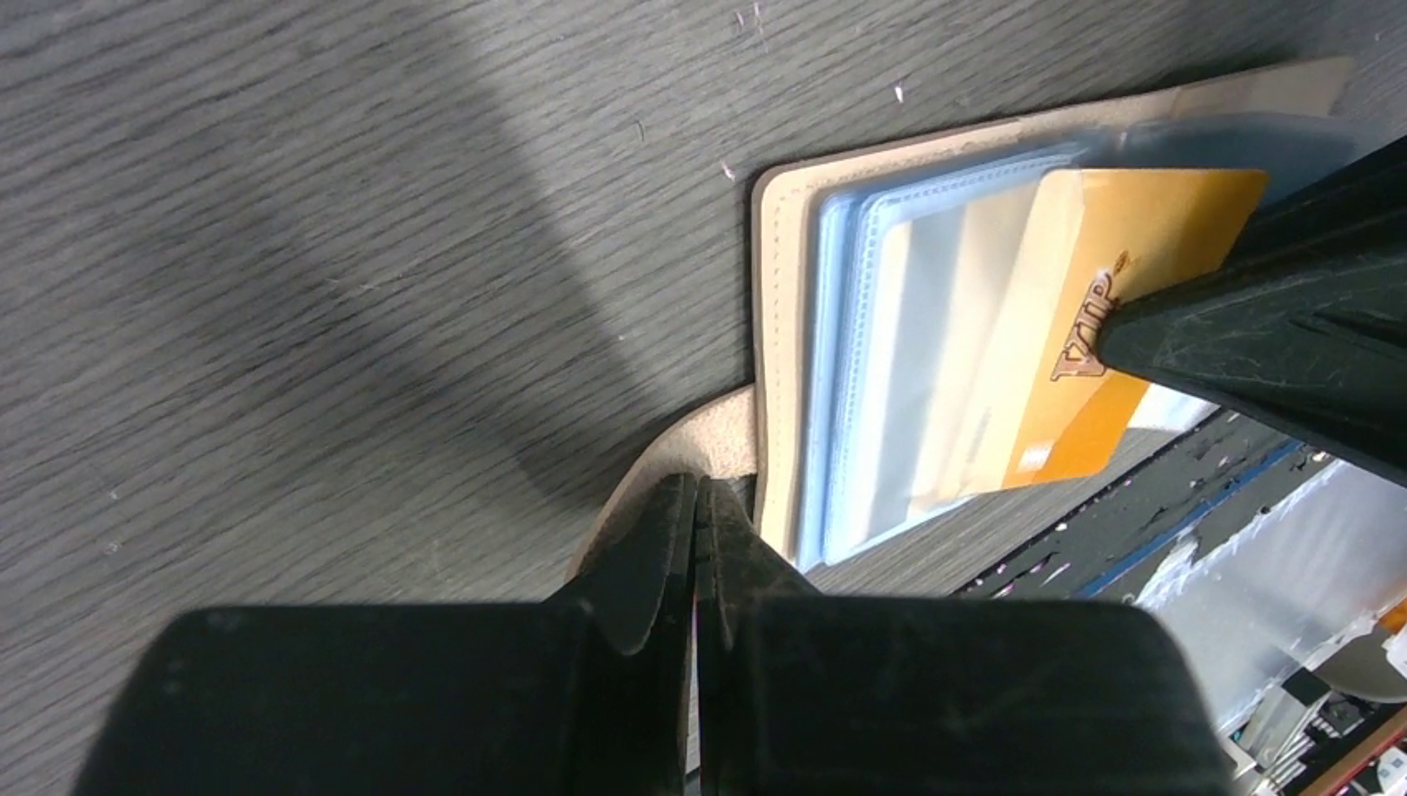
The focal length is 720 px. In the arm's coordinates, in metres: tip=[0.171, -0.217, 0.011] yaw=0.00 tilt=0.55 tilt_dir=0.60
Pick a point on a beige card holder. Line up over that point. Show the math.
Beige card holder: pixel (740, 438)
Spot straight below the gripper: (683, 481)
Gap right in the picture ≈ 0.012 m
Gap up in the picture ≈ 0.009 m
Picture right, in the arm's axes = (cos(yaw), sin(yaw)) = (cos(0.00), sin(0.00)) = (1.000, 0.000)
Picture up, in the arm's axes = (-sin(yaw), cos(yaw)) = (0.000, 1.000)
Move = gap right · picture right + gap up · picture up = 0.012 · (1.000, 0.000) + 0.009 · (0.000, 1.000) = (0.012, 0.009) m
Target = tip + move = (0.171, -0.217) + (0.012, 0.009) = (0.183, -0.208) m
Length of the move = √(0.012² + 0.009²) = 0.015 m
Lined up already (within 0.02 m)? 0.015 < 0.02, so yes
